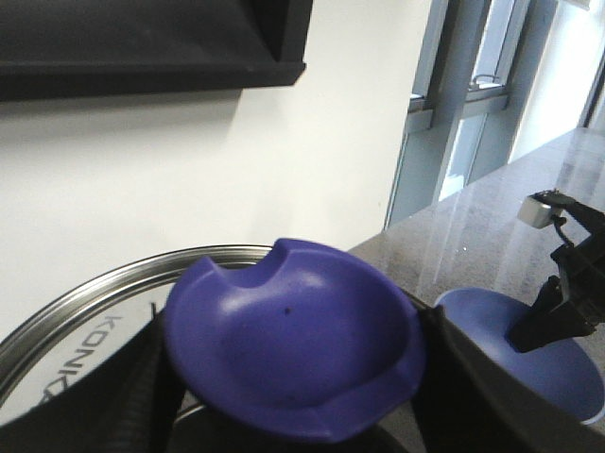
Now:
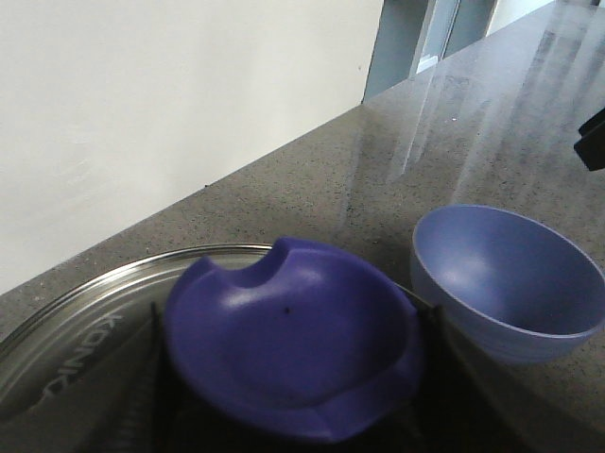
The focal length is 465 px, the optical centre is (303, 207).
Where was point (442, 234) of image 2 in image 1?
hidden
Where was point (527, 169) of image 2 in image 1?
[530, 299]
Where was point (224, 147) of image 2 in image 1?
hidden
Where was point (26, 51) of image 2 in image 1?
[131, 216]
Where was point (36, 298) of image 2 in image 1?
hidden
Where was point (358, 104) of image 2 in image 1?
[380, 232]
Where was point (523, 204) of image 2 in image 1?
hidden
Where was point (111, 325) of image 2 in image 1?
moved
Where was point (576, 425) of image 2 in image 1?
on the gripper
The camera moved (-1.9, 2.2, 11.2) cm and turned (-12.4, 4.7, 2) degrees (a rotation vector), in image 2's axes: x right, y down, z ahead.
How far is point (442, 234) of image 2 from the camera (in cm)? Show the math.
Same point in image 1: hidden, so can't triangulate
Depth by eye ≈ 41.1 cm
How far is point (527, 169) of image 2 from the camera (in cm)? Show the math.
Same point in image 1: (530, 299)
Lens distortion: small
Corrected for the turn = (530, 299) rotated by (12.4, -4.7, -2) degrees = (482, 189)
Parallax in x = 482 − 527 = -45 px
Pixels from centre = 482 − 303 = 179 px
Depth = (focal length × move right − pixels from centre × move ahead) ÷ parallax = (465 × (-1.9) − 179 × 11.2) ÷ (-45) = (-883.5 − 2004.8) ÷ (-45) = -2888.3 ÷ (-45) = 64.2 cm
